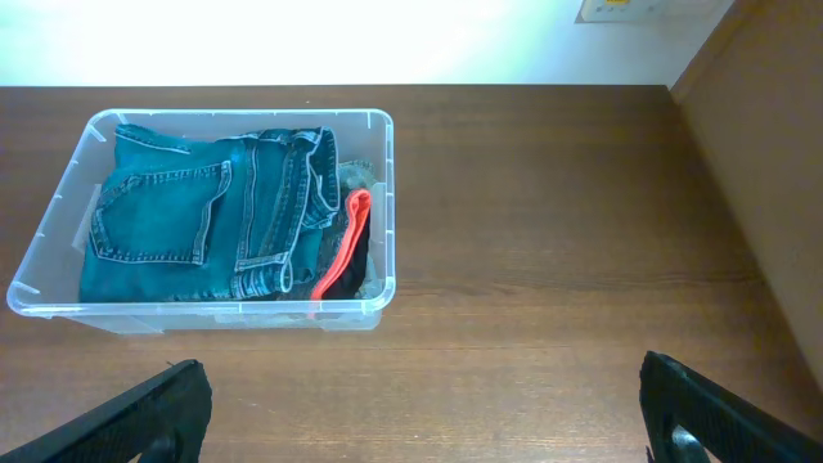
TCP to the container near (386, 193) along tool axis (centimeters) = 38.9
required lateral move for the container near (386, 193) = left
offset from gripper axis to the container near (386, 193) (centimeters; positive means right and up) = -2.8, -9.2
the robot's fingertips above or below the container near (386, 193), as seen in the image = below
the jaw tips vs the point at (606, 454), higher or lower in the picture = higher
